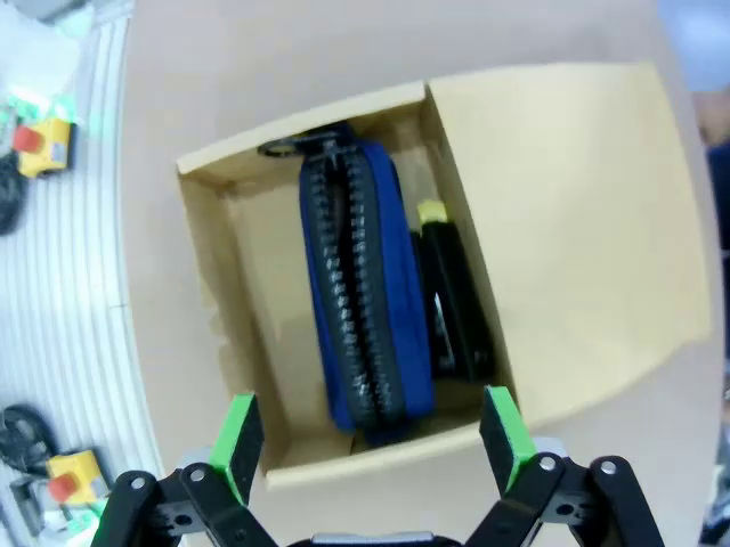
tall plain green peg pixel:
Not found
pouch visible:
1
